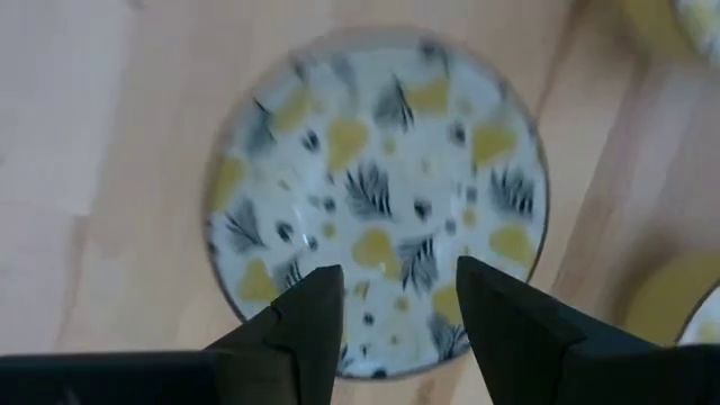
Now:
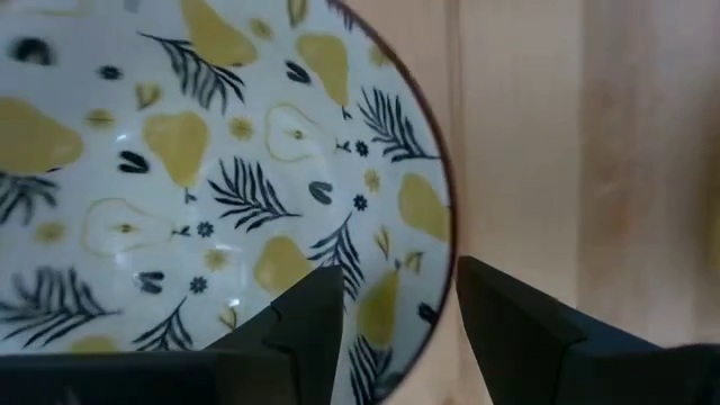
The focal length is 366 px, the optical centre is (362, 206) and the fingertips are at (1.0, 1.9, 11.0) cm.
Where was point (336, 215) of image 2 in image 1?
[427, 229]
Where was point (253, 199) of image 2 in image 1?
[372, 196]
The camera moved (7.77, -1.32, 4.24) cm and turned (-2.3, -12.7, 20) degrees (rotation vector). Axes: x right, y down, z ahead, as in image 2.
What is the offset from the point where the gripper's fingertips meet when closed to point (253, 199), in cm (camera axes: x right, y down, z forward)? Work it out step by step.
Match in image 1: (372, 196)
Lens distortion: small
Corrected for the turn = (372, 196) rotated by (2.3, 12.7, -20) degrees = (447, 164)
Disparity in x = 447 - 253 = 194 px
Pixels from centre = 447 - 362 = 85 px
Depth = (focal length · move right - pixels from centre · move ahead) / disparity = (366 · 7.77 - 85 · 4.24) / 194 = (2843.82 - 360.4) / 194 = 2483.42 / 194 = 12.8 cm
Right of the camera = (x - centre x) · depth / focal length = (253 - 362) · 12.8 / 366 = -3.8 cm
Down from the camera = (y - centre y) · depth / focal length = (199 - 206) · 12.8 / 366 = -0.2 cm
From the fingertips = (right, down, depth) - fingertips = (-3.8, -0.2, 12.8) - (1.0, 1.9, 11.0) = (-4.8, -2.1, 1.8) cm
Between the fingers? no
